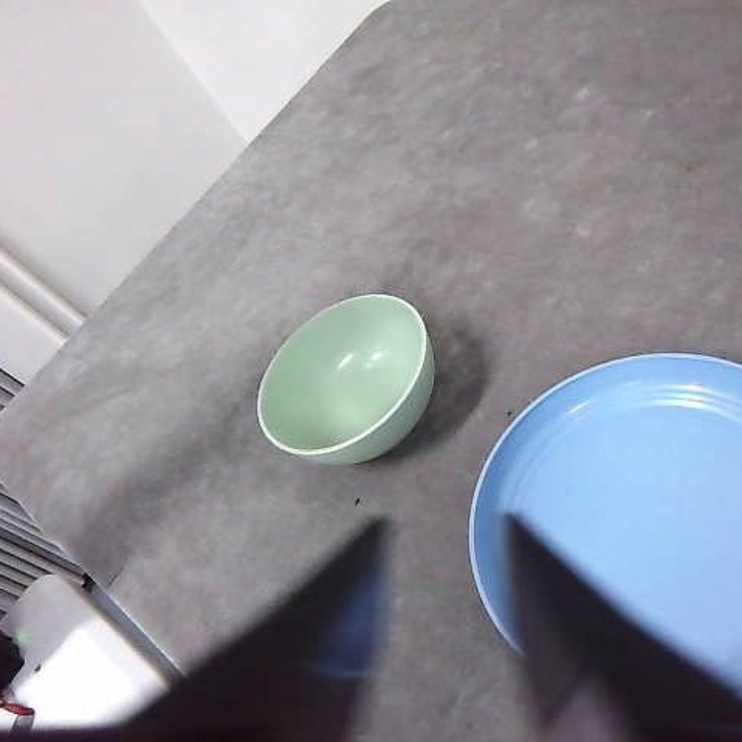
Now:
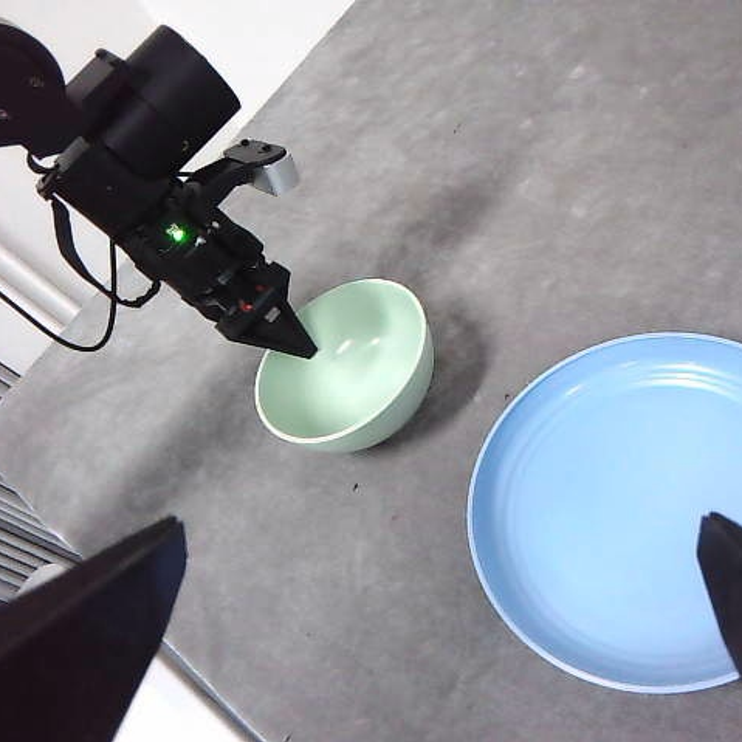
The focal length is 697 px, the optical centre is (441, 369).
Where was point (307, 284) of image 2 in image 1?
[311, 298]
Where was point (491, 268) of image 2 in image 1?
[496, 286]
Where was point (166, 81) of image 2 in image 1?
moved
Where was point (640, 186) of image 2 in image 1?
[644, 208]
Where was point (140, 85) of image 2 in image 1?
moved
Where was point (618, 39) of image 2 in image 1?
[624, 62]
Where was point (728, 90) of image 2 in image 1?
[732, 115]
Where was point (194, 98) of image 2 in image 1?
moved
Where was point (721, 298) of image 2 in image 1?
[723, 319]
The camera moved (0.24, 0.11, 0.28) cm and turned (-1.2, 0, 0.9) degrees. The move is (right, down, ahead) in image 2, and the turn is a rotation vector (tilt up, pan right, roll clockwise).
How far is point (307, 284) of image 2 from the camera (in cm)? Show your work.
Match in image 1: (311, 298)
Lens distortion: small
Corrected for the turn = (311, 298) rotated by (1.2, 0, -0.9) degrees = (309, 285)
Shift in x = 309 - 307 = 2 px, too small to triangulate
Depth by eye ≈ 63.1 cm
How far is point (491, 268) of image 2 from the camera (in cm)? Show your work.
Match in image 1: (496, 286)
Lens distortion: small
Corrected for the turn = (496, 286) rotated by (1.2, 0, -0.9) degrees = (495, 270)
Shift in x = 495 - 491 = 4 px, too small to triangulate
Depth by eye ≈ 54.1 cm
